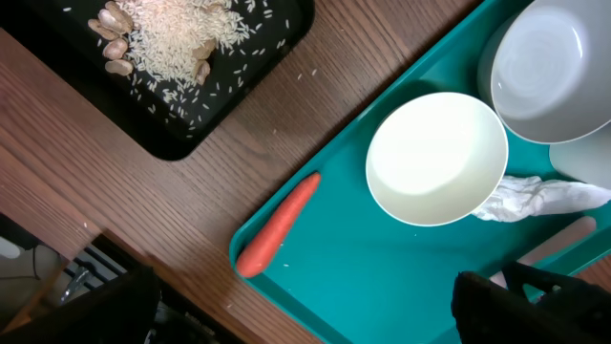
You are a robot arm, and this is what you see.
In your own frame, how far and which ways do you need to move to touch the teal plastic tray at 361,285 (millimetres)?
65 mm to the right, then 209 mm down, then 199 mm forward
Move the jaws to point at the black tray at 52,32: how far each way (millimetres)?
220 mm to the left, then 64 mm up
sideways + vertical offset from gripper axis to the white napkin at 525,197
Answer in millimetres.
220 mm to the right, then 85 mm down
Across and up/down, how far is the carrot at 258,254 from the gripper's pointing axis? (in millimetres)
49 mm to the left, then 142 mm down
